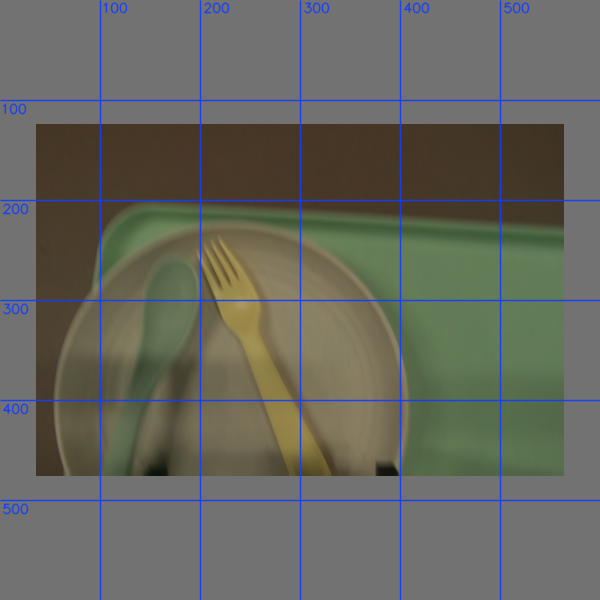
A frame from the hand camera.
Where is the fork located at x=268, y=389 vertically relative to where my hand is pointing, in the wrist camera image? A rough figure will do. 0.03 meters up
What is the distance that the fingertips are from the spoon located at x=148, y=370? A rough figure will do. 0.10 meters
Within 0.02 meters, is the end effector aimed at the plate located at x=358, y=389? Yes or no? no
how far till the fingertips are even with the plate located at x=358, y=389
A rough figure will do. 0.04 meters
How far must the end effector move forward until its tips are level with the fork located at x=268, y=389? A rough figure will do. 0.04 meters
